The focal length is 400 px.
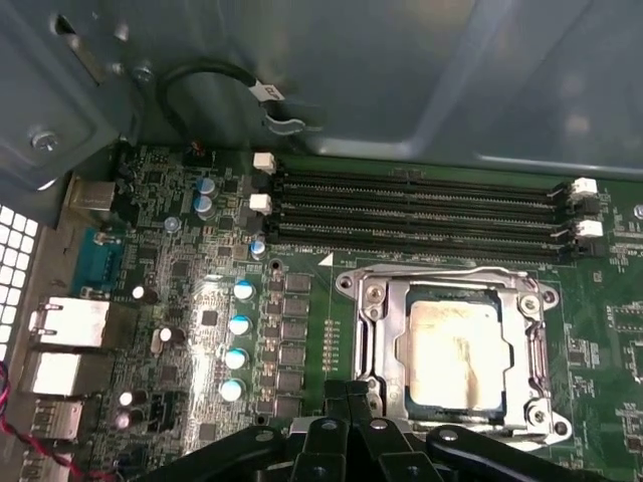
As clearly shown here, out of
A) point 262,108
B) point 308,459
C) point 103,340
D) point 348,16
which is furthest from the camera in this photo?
point 262,108

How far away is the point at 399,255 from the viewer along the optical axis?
18.5cm

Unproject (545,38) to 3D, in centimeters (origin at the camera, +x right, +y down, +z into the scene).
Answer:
(7.0, -6.4, 12.2)

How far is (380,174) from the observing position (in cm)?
19.4

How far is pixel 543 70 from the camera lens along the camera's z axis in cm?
13.5

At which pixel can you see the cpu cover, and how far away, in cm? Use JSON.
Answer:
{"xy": [386, 336], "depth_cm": 16.9}

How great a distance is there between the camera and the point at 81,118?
12.6 centimetres

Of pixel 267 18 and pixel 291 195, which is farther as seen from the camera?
pixel 291 195

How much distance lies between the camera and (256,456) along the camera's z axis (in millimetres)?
99

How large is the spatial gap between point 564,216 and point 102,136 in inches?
7.75

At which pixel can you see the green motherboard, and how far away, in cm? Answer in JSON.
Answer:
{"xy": [201, 302], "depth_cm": 17.6}

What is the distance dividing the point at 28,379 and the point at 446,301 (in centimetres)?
16.2

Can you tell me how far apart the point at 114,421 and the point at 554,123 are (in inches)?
8.57

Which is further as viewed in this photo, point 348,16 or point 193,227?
point 193,227

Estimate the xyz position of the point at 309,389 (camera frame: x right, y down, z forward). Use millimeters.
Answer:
(-4, 61, 168)

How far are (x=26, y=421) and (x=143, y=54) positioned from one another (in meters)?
0.138

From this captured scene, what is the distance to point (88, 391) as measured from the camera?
148 mm

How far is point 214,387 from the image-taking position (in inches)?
6.56

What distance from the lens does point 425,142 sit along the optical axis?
0.606 ft
